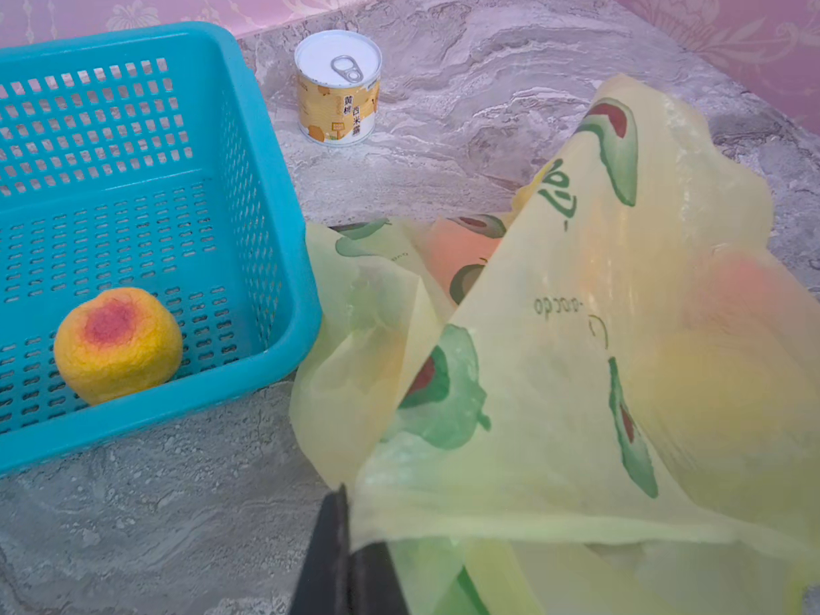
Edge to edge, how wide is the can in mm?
68
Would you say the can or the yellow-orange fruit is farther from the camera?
can
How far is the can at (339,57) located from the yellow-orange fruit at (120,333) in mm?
269
